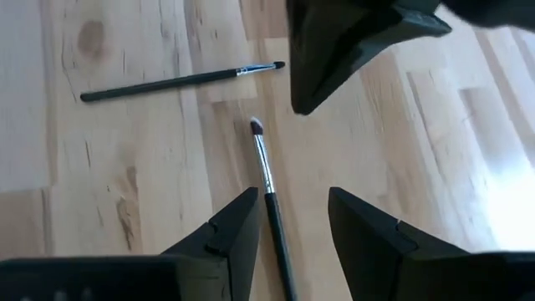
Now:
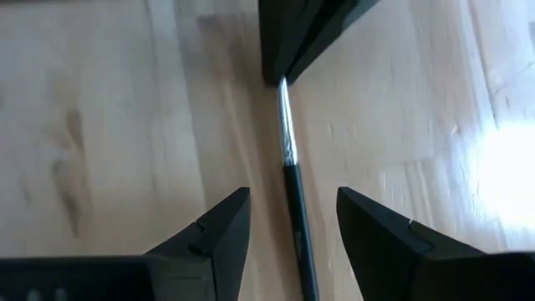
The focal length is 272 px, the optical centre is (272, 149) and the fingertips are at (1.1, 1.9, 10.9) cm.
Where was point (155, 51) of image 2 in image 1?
[184, 126]
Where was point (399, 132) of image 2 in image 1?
[358, 175]
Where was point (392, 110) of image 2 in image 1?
[352, 159]
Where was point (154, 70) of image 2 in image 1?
[183, 138]
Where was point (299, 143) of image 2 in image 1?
[279, 180]
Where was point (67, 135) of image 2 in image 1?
[127, 182]
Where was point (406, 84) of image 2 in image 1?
[363, 139]
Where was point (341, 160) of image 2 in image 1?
[316, 197]
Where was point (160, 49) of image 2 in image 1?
[187, 125]
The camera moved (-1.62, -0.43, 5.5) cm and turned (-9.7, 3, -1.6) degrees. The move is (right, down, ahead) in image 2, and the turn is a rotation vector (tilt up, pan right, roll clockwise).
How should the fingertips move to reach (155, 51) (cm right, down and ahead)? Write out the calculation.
Match in image 1: (184, 126)
Lens distortion: small
Without the rotation = (184, 126) rotated by (9.7, -3, 1.6) degrees = (166, 75)
Parallax in y = 75 - 51 = 24 px
Pixels from centre = 75 - 149 = -74 px
Depth = (focal length * move down - pixels from centre * move ahead) / parallax = (272 * (-0.43) - (-74) * 5.5) / 24 = (-116.96 - (-407)) / 24 = 290.04 / 24 = 12.1 cm
Right of the camera = (x - centre x) * depth / focal length = (155 - 272) * 12.1 / 272 = -5.2 cm
Down from the camera = (y - centre y) * depth / focal length = (51 - 149) * 12.1 / 272 = -4.4 cm
Offset = (right, down, depth) - fingertips = (-5.2, -4.4, 12.1) - (1.1, 1.9, 10.9) = (-6.3, -6.3, 1.2) cm
Between the fingers? no
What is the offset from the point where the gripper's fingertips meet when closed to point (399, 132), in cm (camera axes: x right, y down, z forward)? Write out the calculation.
Match in image 1: (358, 175)
Lens distortion: small
Without the rotation = (358, 175) rotated by (9.7, -3, 1.6) degrees = (342, 131)
Parallax in x = 342 - 399 = -57 px
Pixels from centre = 342 - 272 = 70 px
Depth = (focal length * move right - pixels from centre * move ahead) / parallax = (272 * (-1.62) - 70 * 5.5) / (-57) = (-440.64 - 385) / (-57) = -825.64 / (-57) = 14.5 cm
Right of the camera = (x - centre x) * depth / focal length = (399 - 272) * 14.5 / 272 = 6.8 cm
Down from the camera = (y - centre y) * depth / focal length = (132 - 149) * 14.5 / 272 = -0.9 cm
Offset = (right, down, depth) - fingertips = (6.8, -0.9, 14.5) - (1.1, 1.9, 10.9) = (5.7, -2.8, 3.6) cm
Between the fingers? no
